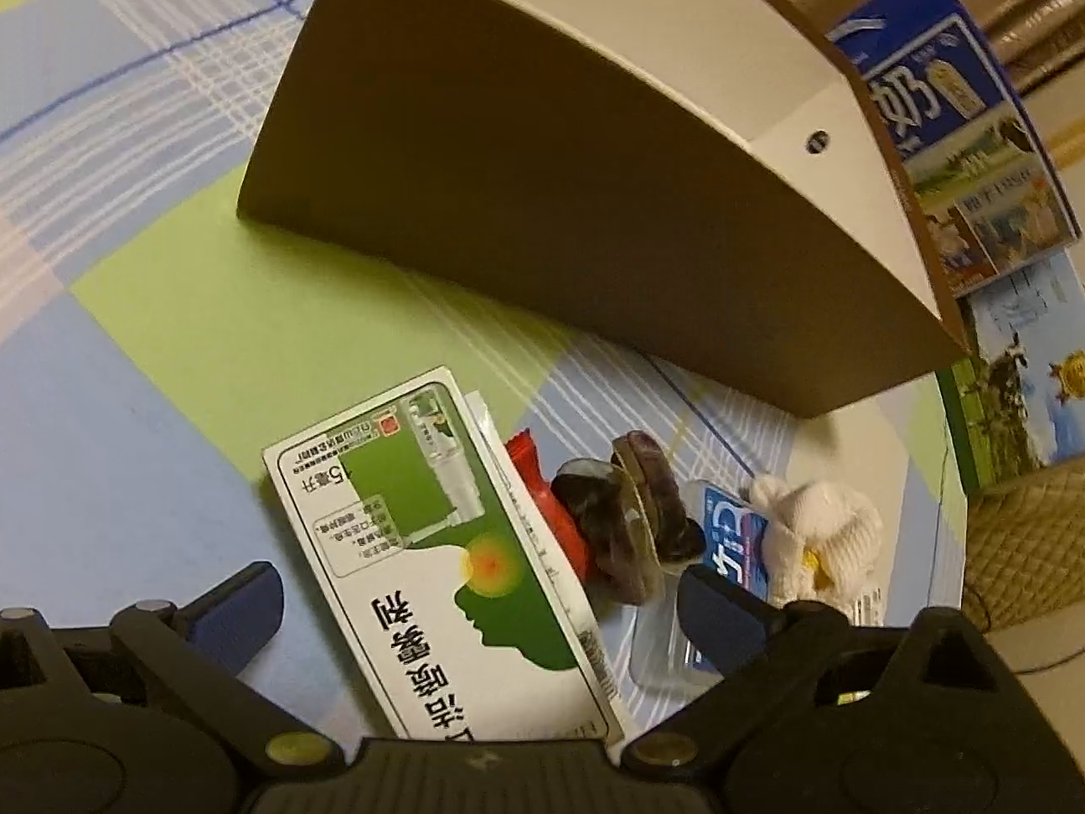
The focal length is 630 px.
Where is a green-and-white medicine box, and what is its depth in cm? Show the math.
Pixel: (448, 565)
Edge pixels: (346, 640), (541, 545)
Span in pixels = √((541 − 346)² + (640 − 545)²) = 217 px
Actual span ≈ 5.7 cm
Distance = focal length × actual span / span in pixels = 630 × 5.7 / 217 = 16.5 cm
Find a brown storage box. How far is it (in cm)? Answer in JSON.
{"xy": [582, 221], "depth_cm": 20.2}
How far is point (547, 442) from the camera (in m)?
0.244
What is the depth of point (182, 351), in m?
0.178
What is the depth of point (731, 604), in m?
0.112
